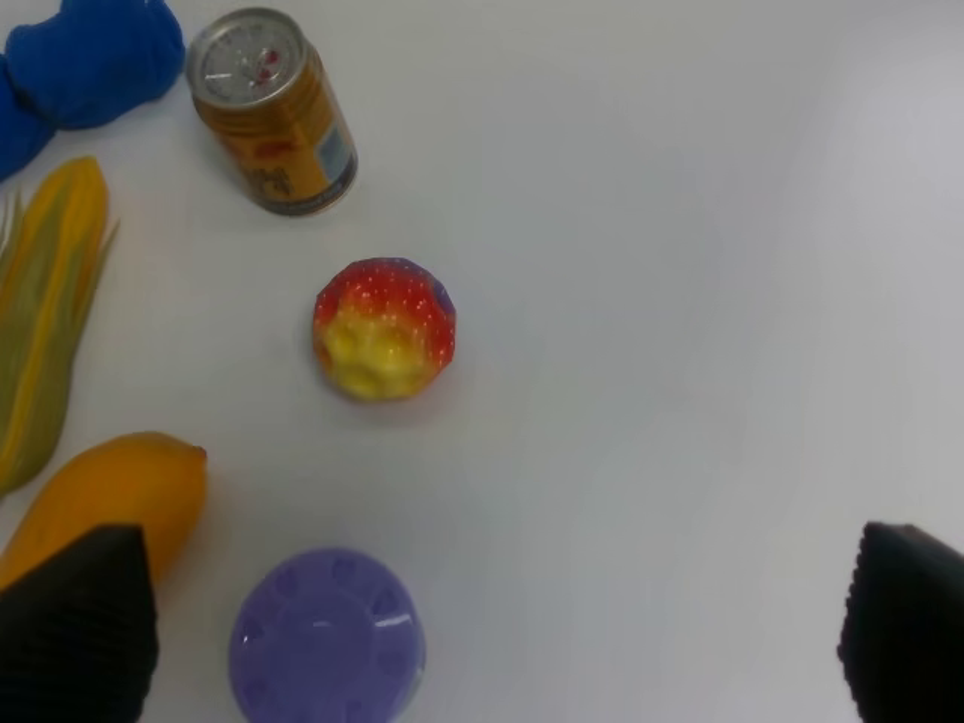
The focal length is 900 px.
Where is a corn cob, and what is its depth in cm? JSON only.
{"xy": [45, 317], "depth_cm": 43.1}
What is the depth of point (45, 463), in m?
0.437
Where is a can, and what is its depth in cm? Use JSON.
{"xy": [273, 133], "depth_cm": 41.7}
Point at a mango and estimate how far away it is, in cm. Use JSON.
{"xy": [104, 490], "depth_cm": 37.1}
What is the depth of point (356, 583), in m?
0.342
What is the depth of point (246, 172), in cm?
45.0
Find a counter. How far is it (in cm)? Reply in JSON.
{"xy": [677, 302], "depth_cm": 44.8}
